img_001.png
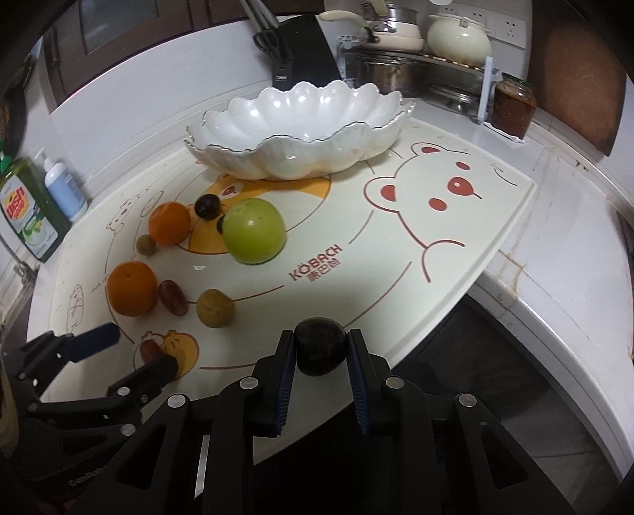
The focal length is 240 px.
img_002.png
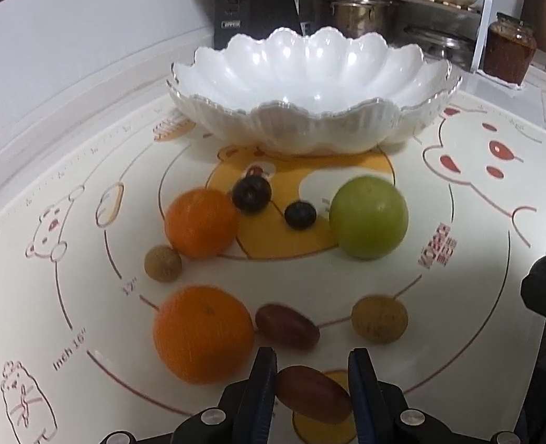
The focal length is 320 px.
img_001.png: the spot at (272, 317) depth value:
16 centimeters
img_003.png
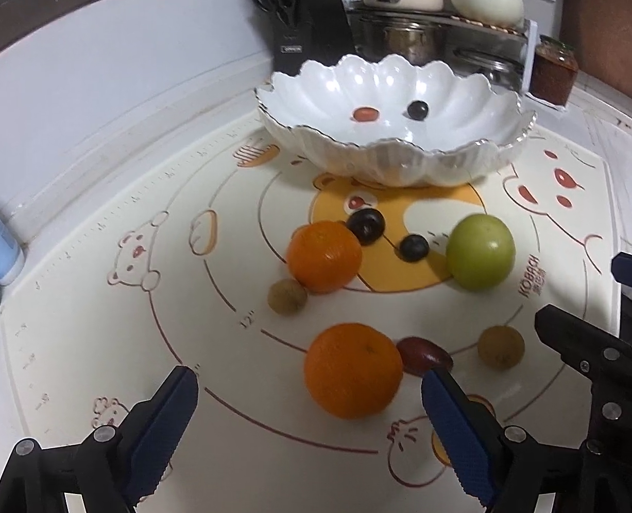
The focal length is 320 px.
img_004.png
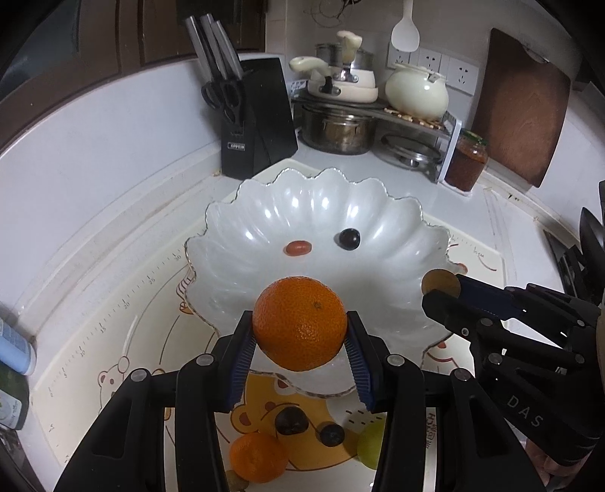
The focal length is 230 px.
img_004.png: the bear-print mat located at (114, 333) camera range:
21 centimeters
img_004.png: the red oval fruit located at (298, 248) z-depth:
28 centimeters
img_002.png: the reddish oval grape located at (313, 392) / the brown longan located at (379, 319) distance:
6 centimeters
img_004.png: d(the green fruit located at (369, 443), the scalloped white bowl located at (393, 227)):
26 centimeters
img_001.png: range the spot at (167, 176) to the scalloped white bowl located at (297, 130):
22 centimeters
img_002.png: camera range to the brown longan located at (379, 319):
14 centimeters
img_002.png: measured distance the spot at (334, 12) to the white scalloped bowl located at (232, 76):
36 centimeters
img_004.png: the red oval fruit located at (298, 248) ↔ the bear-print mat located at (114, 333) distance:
26 centimeters
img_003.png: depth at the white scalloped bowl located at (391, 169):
21 centimeters
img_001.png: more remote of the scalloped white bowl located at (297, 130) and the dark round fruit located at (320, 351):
the scalloped white bowl
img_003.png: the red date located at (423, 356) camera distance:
15 centimeters
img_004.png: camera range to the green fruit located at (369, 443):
13 centimeters
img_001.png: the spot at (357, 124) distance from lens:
17 centimeters
